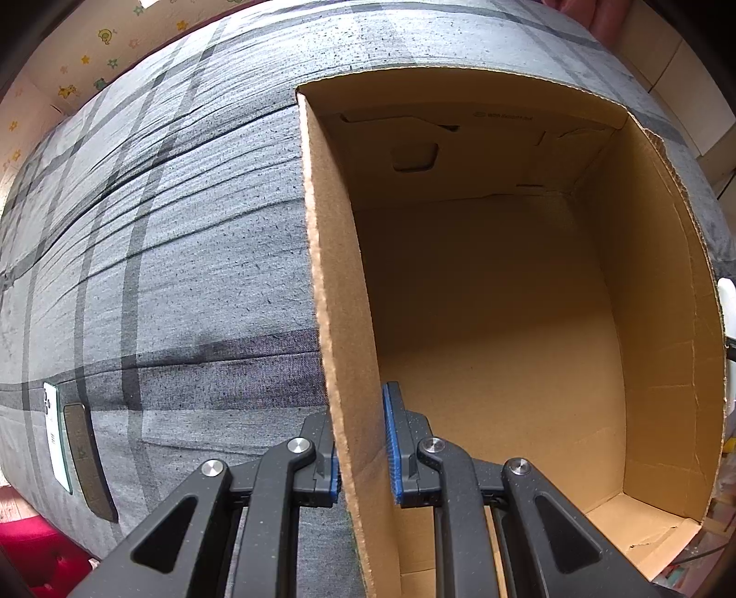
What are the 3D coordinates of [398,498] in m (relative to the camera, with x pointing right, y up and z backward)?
(0.010, -0.051, -0.068)

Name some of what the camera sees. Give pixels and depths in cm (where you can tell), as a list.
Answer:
- white phone (55, 436)
- open brown cardboard box (506, 299): 18.2 cm
- dark flat case (90, 465)

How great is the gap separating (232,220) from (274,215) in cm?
4.2

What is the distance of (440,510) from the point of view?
6.1cm

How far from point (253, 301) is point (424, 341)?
0.128 m

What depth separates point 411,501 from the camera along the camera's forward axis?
0.067 m

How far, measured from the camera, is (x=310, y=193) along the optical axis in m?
0.086

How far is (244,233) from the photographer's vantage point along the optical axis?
0.706ft

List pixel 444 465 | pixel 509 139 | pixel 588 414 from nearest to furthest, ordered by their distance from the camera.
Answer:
1. pixel 444 465
2. pixel 509 139
3. pixel 588 414

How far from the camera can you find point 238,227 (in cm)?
21.7

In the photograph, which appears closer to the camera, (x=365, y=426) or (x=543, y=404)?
(x=365, y=426)

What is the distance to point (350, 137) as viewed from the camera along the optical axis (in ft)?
0.424

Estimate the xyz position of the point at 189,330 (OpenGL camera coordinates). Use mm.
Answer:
(-145, -11, -204)

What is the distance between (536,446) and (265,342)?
0.210 meters

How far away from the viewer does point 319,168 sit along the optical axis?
9.7 cm

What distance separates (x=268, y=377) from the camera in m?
0.190

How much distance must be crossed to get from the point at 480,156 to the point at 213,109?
345 millimetres

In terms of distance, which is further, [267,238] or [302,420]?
[267,238]
